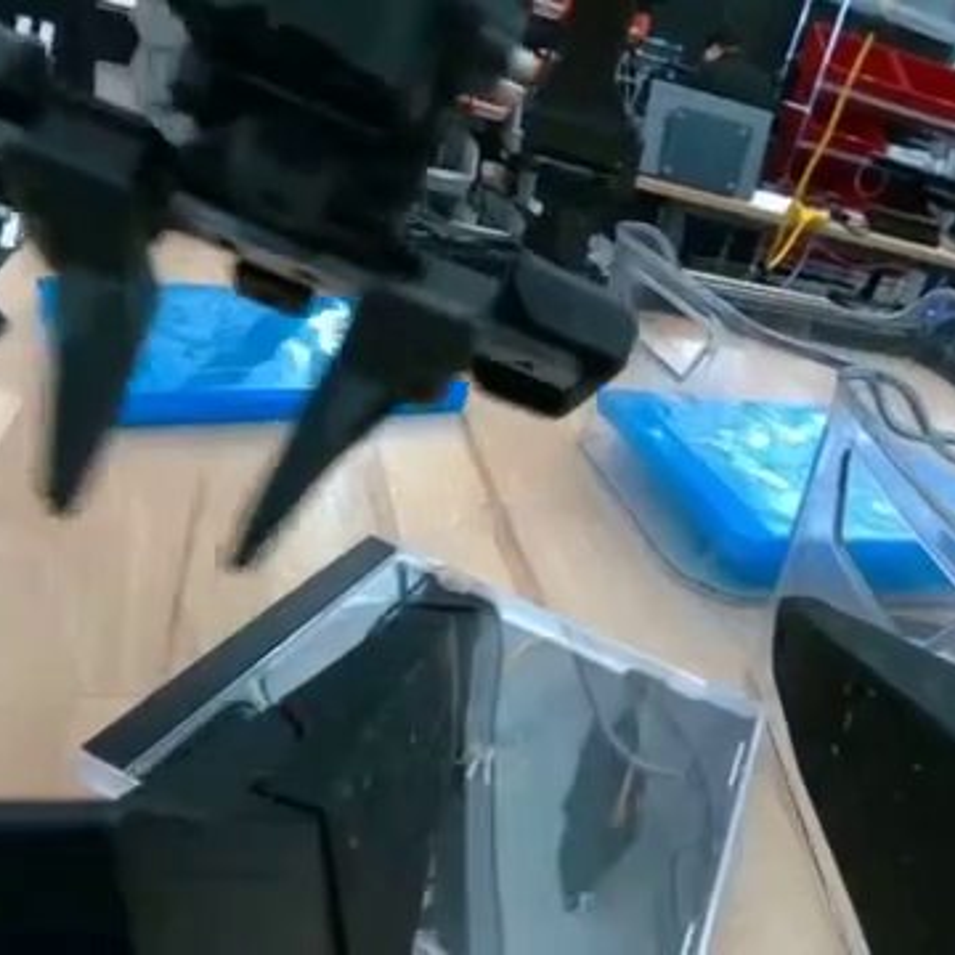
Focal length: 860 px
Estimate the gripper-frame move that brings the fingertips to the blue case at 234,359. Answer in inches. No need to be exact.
6 in left / 1 in down / 11 in forward
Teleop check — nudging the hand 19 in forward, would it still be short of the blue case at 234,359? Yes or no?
no
